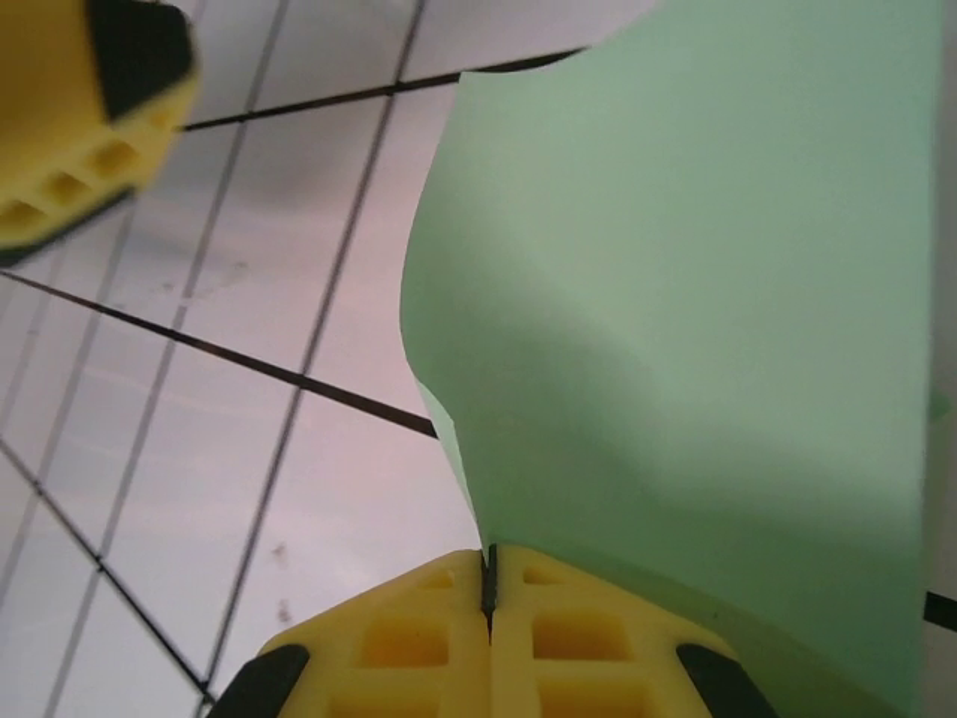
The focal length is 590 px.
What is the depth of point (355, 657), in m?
0.06
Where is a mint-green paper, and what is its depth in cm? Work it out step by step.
Location: (666, 287)
Endpoints: (405, 345), (927, 361)
Size in the image = sqrt((927 - 405)^2 + (361 - 345)^2) = 522 px
Real size: about 11.3 cm
Depth = focal length * real size / size in the image = 590 * 11.3 / 522 = 12.8 cm
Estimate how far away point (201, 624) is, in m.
0.19
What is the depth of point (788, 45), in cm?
11.0
